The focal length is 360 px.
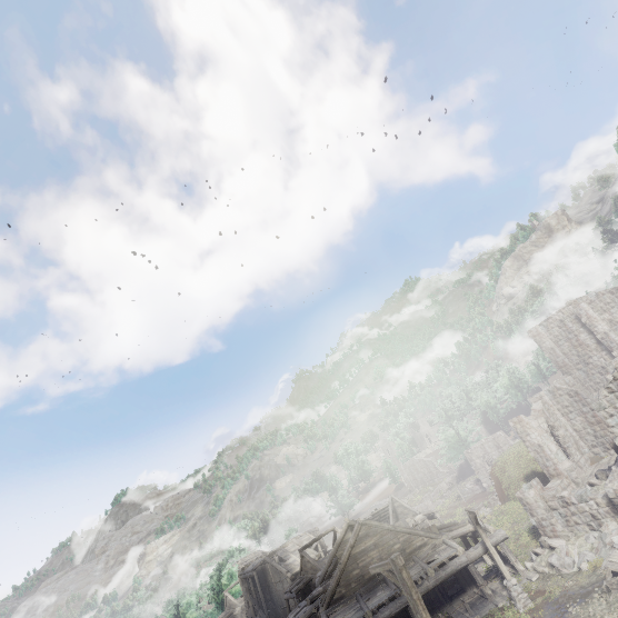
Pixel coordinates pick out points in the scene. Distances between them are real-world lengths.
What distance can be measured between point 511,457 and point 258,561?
3942 cm

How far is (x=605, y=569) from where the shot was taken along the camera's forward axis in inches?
669

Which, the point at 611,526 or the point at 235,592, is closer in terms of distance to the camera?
the point at 611,526

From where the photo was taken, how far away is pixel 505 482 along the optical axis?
32455mm

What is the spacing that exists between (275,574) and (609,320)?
2033 inches

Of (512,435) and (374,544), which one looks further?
(512,435)

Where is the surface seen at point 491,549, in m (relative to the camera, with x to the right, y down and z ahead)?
(9.83, 12.82, 18.85)

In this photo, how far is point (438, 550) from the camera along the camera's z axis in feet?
72.7

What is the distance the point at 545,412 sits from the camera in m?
28.3

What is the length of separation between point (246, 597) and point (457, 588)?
140 ft

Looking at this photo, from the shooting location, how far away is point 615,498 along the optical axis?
18206 mm

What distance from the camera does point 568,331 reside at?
36.3m

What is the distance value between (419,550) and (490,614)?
15.4 ft

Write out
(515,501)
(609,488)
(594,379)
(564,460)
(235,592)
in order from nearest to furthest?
(609,488), (564,460), (515,501), (594,379), (235,592)

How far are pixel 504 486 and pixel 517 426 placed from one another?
984 cm

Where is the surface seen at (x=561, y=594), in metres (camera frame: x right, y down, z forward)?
(12.41, 13.91, 17.14)

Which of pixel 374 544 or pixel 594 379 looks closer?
pixel 374 544

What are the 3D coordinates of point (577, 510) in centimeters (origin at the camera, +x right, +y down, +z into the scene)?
(1553, 1160, 2005)

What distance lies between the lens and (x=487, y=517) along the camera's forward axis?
32709 millimetres

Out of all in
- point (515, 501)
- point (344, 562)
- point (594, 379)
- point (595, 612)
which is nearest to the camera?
point (595, 612)

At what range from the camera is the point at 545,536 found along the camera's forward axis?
21.2 meters

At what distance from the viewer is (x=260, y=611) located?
4936 cm

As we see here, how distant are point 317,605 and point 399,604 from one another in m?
8.16
